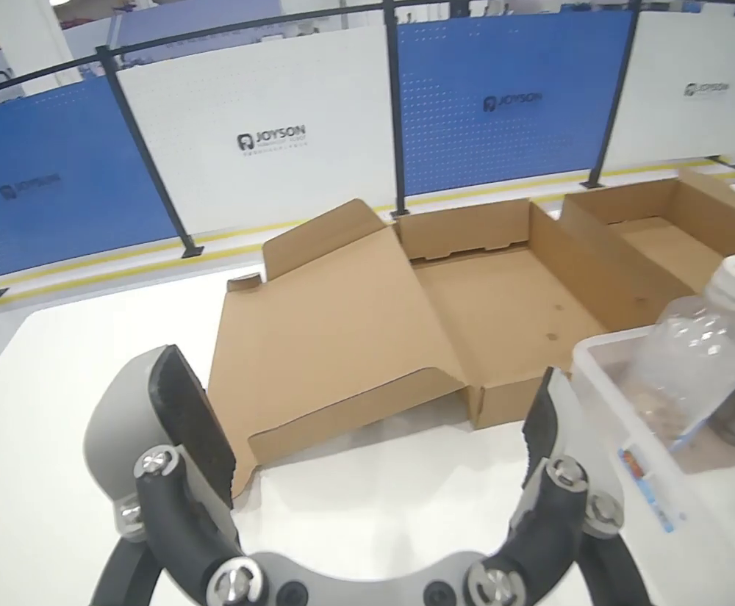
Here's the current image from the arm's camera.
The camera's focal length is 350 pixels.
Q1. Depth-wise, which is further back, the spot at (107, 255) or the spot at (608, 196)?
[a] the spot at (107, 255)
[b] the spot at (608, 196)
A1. a

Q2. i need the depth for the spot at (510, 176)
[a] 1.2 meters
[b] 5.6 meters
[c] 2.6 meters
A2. c

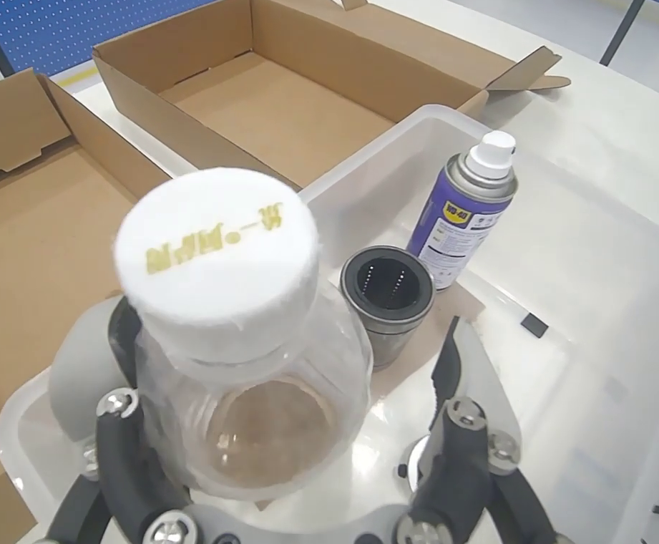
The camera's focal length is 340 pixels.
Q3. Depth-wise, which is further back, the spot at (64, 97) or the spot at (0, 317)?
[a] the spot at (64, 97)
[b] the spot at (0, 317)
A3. a

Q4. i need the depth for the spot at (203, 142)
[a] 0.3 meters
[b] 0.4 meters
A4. a

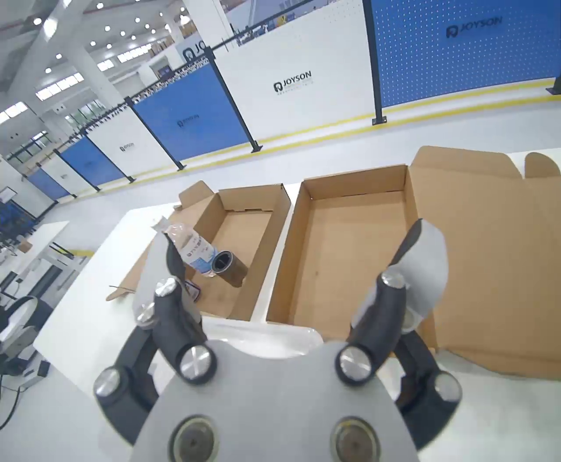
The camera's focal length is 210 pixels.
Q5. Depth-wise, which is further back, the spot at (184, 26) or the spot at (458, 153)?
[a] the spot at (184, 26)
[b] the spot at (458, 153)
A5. a

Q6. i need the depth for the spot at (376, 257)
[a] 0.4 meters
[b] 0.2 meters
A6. a

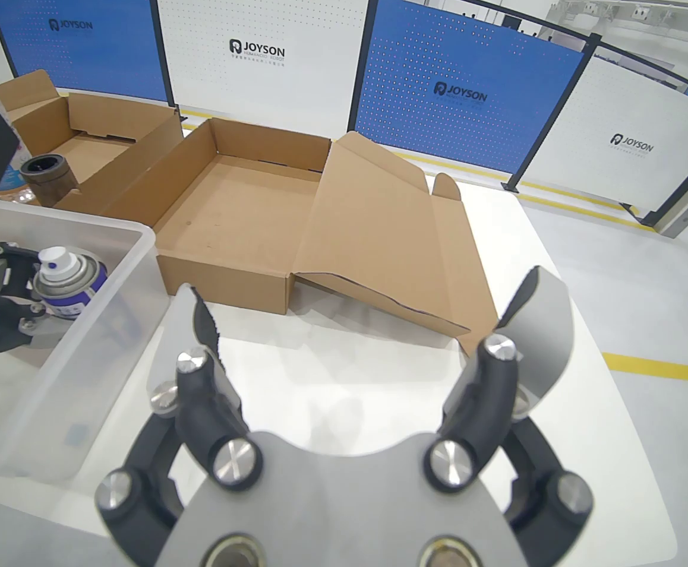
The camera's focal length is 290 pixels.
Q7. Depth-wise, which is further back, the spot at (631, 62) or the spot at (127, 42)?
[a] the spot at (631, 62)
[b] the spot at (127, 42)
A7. b

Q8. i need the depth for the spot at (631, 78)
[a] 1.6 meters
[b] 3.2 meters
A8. a

